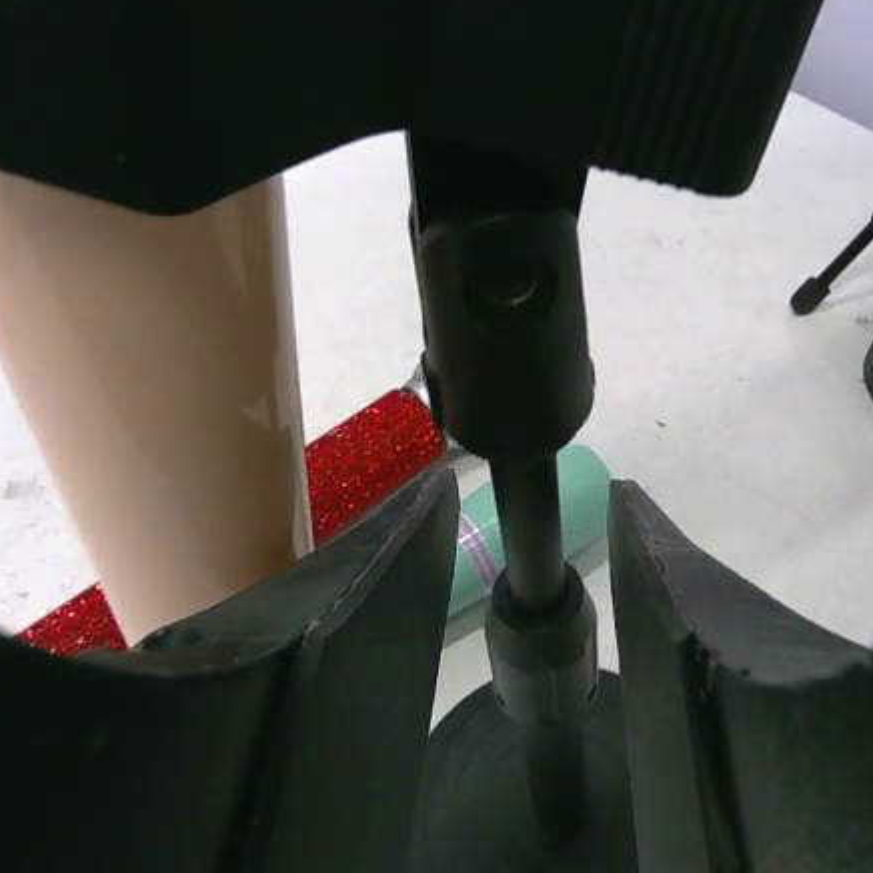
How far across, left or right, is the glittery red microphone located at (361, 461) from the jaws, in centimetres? 8.0 left
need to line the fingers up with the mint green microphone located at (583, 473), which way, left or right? right
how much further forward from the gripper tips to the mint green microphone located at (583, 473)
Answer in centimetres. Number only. 11.0
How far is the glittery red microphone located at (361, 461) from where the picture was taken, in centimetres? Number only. 34.0
